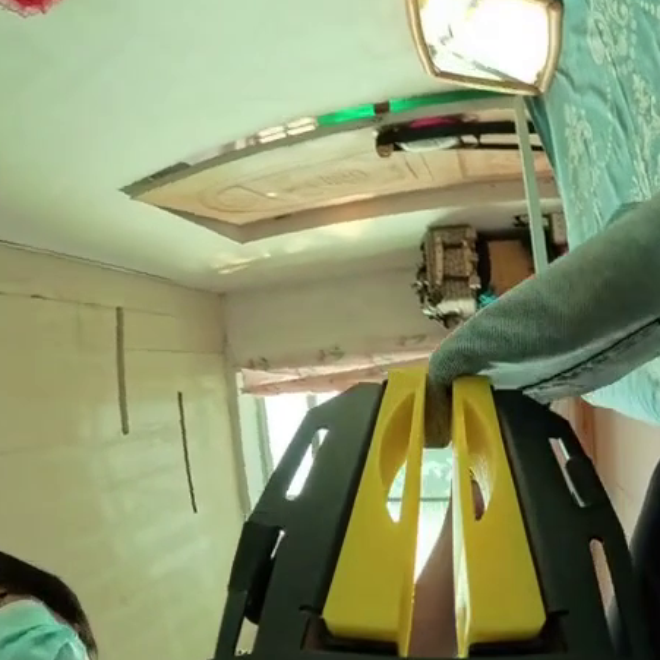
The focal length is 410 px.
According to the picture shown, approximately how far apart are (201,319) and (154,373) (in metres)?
0.840

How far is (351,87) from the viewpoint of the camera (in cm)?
136.6

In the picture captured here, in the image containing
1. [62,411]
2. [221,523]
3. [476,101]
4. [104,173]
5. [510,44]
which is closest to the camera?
[510,44]

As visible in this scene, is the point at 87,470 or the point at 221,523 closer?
the point at 87,470

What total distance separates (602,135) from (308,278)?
3.408 meters

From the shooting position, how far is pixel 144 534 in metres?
2.969

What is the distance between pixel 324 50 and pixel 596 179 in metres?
0.926

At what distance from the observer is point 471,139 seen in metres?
1.409

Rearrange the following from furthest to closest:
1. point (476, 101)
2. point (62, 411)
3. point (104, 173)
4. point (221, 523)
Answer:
point (221, 523) → point (62, 411) → point (104, 173) → point (476, 101)

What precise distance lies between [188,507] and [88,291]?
2.005 meters

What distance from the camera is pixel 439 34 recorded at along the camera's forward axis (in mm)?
968

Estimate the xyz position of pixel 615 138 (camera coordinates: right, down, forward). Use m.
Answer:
(0.488, -0.369, 0.583)

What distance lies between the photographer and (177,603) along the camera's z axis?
301.1 cm

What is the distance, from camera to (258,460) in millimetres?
4292

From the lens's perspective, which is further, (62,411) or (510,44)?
(62,411)

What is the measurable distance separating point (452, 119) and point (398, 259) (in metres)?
2.118

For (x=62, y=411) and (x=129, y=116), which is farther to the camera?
(x=62, y=411)

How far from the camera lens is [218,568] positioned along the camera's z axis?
11.755 feet

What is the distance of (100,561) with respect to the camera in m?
2.537

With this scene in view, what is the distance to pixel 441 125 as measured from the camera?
1.420m

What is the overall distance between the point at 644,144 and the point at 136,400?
3.561 meters

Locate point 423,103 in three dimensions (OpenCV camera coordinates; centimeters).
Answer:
(30.6, -85.1, 139.2)

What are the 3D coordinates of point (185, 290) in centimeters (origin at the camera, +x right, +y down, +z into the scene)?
(-140.6, -39.4, 393.5)
